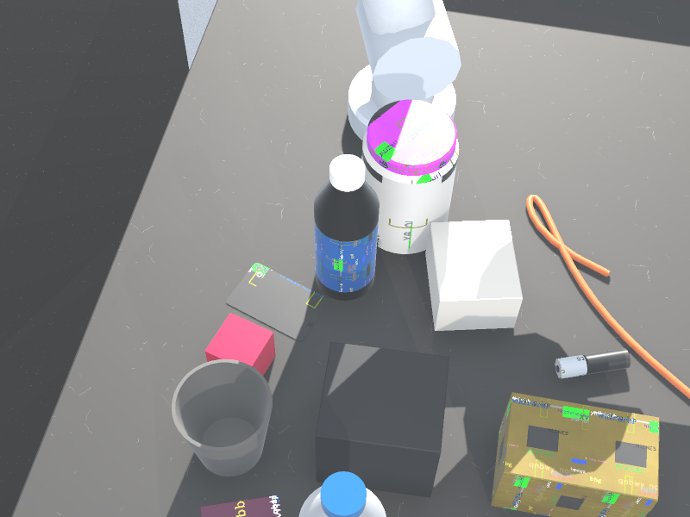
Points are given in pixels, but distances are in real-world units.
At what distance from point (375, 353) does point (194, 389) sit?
0.506 ft

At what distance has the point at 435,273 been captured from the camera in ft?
3.004

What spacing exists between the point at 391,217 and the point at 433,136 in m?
0.090

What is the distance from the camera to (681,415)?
897mm

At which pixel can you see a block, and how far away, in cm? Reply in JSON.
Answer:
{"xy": [242, 344], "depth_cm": 88.2}

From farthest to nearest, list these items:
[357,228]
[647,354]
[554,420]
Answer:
[647,354] > [357,228] > [554,420]

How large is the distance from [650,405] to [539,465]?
16.9cm

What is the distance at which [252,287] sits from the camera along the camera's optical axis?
966 mm

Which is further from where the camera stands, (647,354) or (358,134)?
(358,134)

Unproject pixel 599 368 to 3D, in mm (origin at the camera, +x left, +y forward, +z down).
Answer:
(-229, 907, 99)

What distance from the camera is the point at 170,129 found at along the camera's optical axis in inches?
42.39

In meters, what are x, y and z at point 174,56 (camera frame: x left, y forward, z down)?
(0.298, 1.754, -0.353)

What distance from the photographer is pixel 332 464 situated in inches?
32.29

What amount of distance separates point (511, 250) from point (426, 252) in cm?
9.1

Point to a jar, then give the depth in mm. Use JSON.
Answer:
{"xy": [410, 171], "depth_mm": 881}

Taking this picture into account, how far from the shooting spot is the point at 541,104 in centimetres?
110.4

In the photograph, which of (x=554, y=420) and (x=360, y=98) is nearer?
(x=554, y=420)

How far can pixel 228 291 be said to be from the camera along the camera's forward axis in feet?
3.161

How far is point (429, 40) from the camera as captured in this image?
938mm
